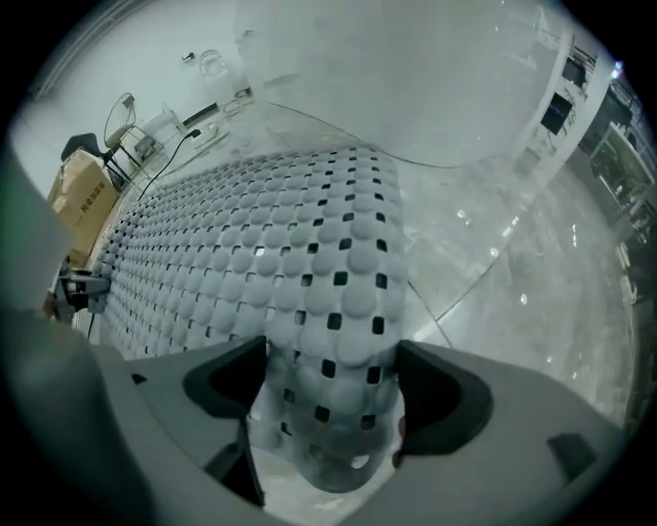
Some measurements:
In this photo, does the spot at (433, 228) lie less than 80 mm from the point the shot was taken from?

no

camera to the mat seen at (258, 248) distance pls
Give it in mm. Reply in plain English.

The mat seen at (258, 248) is at a depth of 141 mm.

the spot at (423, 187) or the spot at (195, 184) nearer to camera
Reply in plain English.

Of the spot at (423, 187) and the spot at (195, 184), the camera is closer to the spot at (423, 187).

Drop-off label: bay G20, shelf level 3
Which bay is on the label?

The label says bay G20.

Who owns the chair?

Can't tell from the photo

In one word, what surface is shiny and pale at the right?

Floor

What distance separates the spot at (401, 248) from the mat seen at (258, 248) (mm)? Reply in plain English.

A string stretched from the spot at (401, 248) to the mat seen at (258, 248) would measure 131 mm.

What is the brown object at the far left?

A cardboard box

